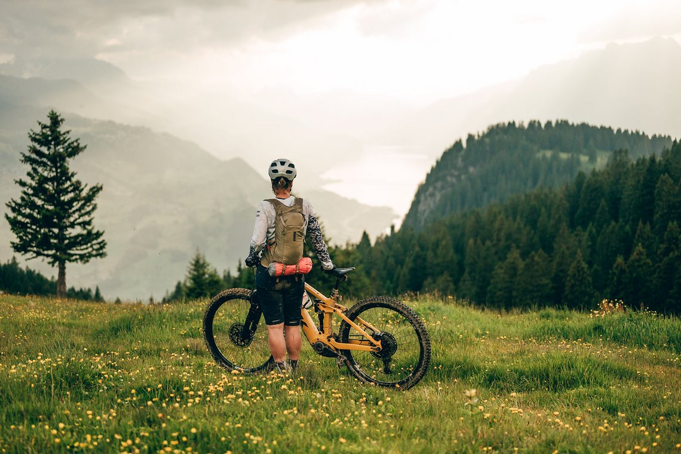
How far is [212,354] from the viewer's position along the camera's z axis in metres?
7.96

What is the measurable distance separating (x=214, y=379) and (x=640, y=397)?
5407mm

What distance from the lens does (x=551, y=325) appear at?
10688mm

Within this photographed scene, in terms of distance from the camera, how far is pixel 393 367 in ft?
24.6

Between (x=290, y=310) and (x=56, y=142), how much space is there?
43.2 m

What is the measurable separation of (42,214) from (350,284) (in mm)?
32368

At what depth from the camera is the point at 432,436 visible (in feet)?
15.8

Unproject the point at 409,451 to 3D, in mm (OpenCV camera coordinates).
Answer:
(595, 1938, 4391)

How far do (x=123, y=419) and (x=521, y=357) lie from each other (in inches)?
235

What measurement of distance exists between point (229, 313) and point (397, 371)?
278 centimetres

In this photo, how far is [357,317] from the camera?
720cm

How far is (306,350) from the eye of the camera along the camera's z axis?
347 inches

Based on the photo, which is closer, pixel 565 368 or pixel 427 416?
pixel 427 416

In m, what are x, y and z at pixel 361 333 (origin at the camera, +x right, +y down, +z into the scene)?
(0.30, 1.48, 7.11)

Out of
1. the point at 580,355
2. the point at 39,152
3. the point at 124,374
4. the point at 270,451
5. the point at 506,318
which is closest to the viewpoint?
the point at 270,451

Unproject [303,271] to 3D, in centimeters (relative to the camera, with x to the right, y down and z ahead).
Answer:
(-50, 60, 682)

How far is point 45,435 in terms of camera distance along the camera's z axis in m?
4.60

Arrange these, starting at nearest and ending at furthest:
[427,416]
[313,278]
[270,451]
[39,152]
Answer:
1. [270,451]
2. [427,416]
3. [39,152]
4. [313,278]

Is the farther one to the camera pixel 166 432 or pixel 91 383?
pixel 91 383

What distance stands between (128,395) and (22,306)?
1000cm

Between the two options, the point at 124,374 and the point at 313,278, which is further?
the point at 313,278

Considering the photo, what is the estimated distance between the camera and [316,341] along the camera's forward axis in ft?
24.1

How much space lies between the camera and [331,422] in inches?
199
